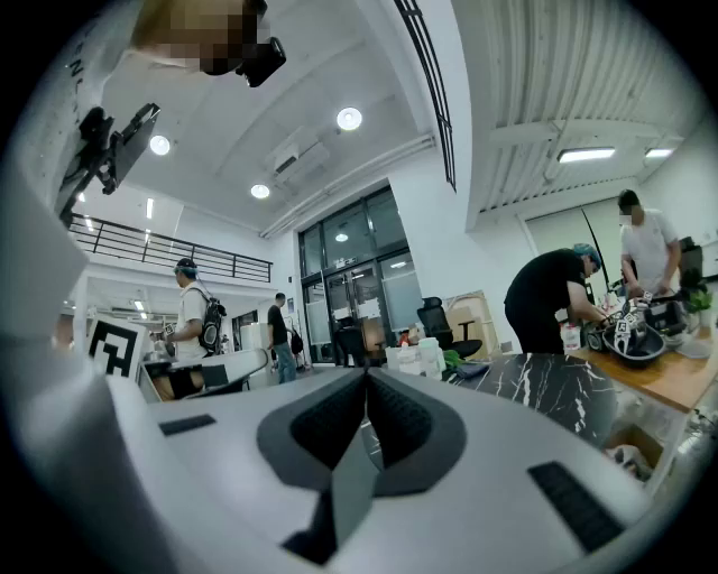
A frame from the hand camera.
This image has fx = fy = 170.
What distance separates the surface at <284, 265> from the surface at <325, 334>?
Approximately 8.1 ft
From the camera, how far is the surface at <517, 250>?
Approximately 8.0 ft
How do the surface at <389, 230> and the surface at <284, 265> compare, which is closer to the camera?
The surface at <389, 230>
